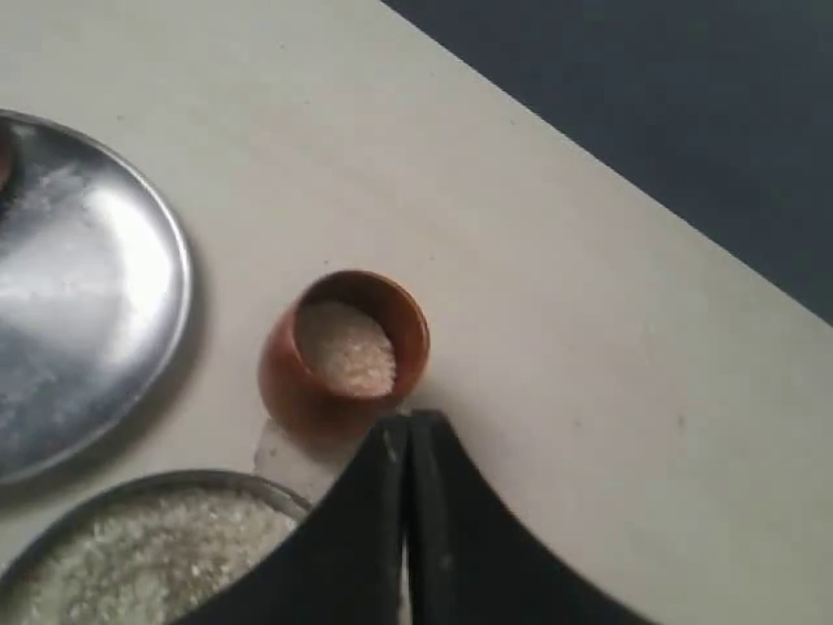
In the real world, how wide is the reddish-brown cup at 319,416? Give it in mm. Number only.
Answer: 86
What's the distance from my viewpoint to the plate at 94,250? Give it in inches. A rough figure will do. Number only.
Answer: 13
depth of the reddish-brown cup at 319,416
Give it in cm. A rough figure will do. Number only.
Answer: 29
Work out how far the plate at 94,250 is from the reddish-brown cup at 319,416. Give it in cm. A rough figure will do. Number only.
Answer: 15
